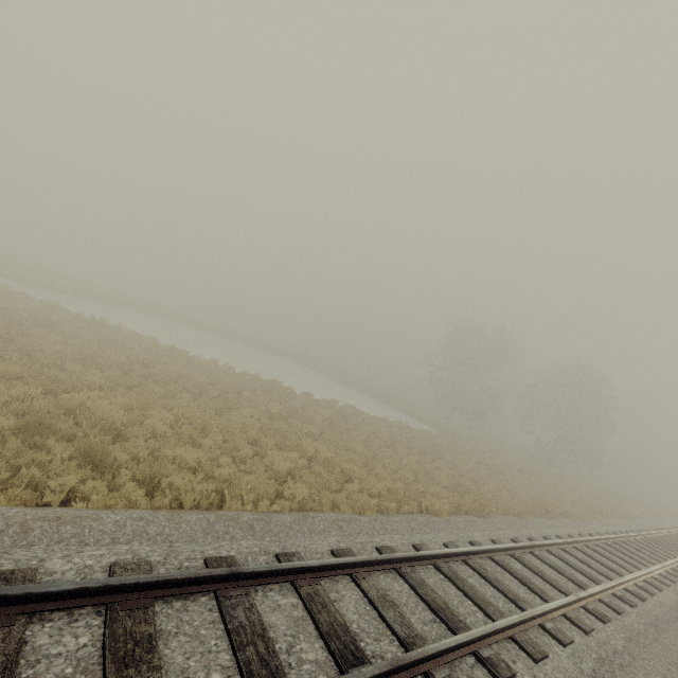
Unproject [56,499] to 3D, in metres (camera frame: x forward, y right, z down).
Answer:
(5.29, -4.40, 2.50)

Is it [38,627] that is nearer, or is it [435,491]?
[38,627]

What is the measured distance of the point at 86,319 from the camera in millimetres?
19062

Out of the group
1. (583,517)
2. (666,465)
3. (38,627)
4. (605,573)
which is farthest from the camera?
(666,465)

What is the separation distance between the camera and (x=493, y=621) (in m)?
5.49

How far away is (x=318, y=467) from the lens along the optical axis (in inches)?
393

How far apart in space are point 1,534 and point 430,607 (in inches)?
227

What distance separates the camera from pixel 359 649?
3943mm

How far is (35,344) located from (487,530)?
14925mm

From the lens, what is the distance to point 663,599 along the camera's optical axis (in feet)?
30.9

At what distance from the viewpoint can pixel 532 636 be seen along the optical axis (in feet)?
18.1

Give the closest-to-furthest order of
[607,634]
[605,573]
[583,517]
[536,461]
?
[607,634] → [605,573] → [583,517] → [536,461]

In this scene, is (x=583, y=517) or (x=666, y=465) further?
(x=666, y=465)

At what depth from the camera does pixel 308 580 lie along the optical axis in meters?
4.75

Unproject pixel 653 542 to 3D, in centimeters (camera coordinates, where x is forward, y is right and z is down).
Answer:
(1616, 1497, 972)

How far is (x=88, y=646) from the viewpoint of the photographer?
298 cm

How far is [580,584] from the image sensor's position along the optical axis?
319 inches

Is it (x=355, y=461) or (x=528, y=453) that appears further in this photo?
(x=528, y=453)

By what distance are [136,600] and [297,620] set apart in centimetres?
184

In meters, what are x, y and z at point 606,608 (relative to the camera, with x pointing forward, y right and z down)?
(7.51, 5.93, 5.97)
